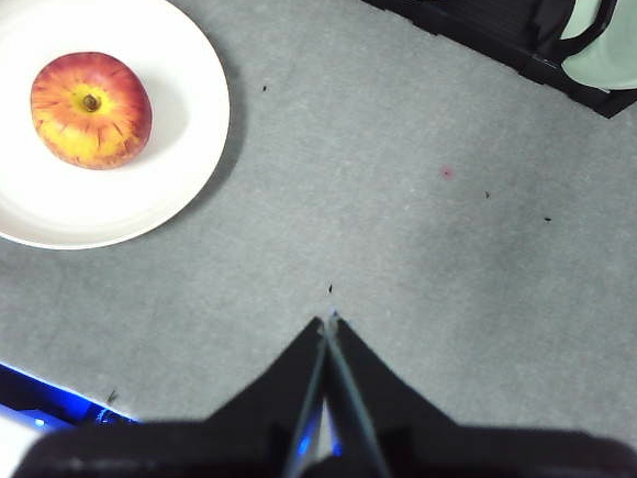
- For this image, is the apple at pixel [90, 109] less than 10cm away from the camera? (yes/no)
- No.
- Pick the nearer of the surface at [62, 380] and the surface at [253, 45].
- The surface at [62, 380].
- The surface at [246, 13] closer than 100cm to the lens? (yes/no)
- Yes.
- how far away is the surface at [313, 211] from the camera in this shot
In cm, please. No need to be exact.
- About 38cm.
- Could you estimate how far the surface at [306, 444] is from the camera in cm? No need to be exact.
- About 10cm.
